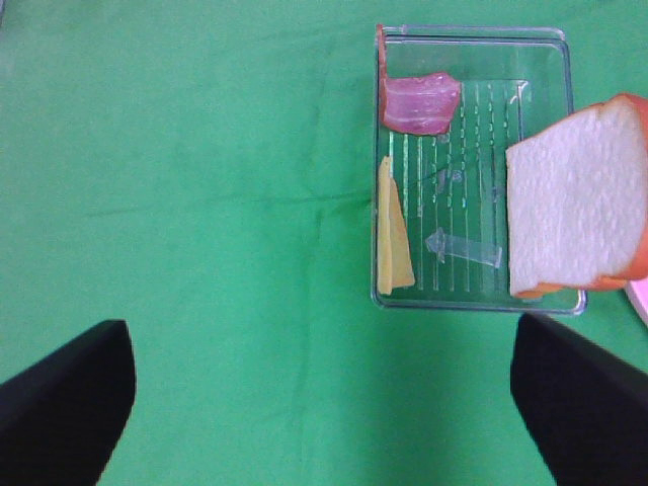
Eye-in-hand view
<question>how far to the bread slice at (577,189) from the fingertips
Answer in cm.</question>
<answer>23.1</answer>
